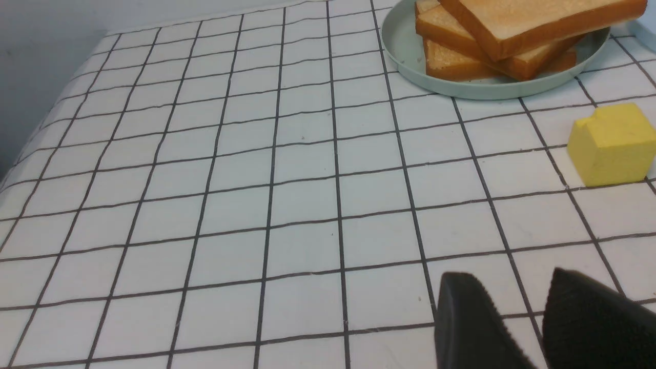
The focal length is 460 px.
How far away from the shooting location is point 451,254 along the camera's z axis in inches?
10.78

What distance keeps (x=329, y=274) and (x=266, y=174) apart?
110 millimetres

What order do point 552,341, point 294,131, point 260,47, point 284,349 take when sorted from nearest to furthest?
point 552,341
point 284,349
point 294,131
point 260,47

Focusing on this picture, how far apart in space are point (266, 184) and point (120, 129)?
17.6cm

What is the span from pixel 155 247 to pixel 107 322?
57mm

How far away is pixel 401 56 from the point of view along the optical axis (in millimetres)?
437

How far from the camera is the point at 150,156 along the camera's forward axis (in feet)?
1.286

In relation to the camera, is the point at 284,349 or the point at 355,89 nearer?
the point at 284,349

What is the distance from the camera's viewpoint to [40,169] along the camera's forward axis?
0.399 m

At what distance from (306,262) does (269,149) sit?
0.123 metres

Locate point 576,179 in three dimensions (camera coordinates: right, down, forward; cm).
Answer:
(16.0, -0.7, 30.2)

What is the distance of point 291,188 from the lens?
33.6cm

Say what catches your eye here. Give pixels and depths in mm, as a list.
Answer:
- yellow cube (612,146): 273 mm
- grey-green plate (404,45): 448 mm

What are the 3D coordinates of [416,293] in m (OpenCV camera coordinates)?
(0.047, 0.058, 0.258)

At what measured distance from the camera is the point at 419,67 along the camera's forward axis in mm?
421

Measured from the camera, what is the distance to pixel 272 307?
0.265m

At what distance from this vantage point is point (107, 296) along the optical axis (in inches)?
11.38

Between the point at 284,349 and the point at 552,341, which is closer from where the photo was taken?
the point at 552,341
